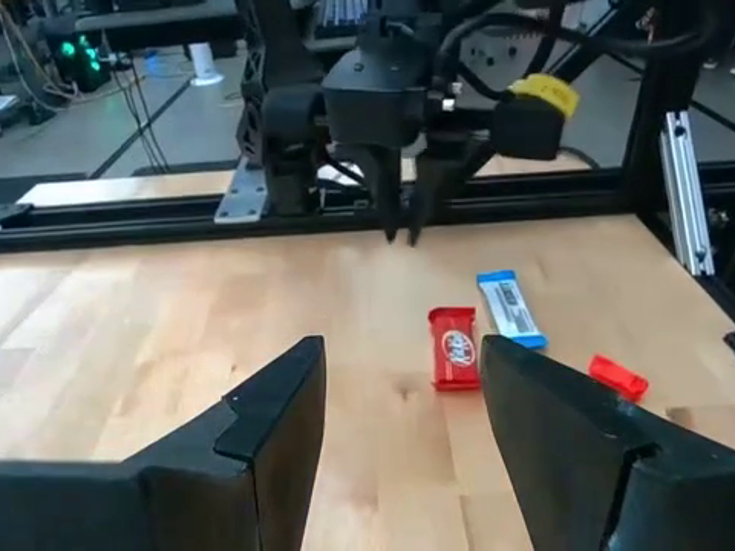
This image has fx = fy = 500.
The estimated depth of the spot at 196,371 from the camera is thirty-eight centimetres.
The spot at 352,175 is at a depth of fifty-five centimetres.
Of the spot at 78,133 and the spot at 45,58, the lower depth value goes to the spot at 78,133.
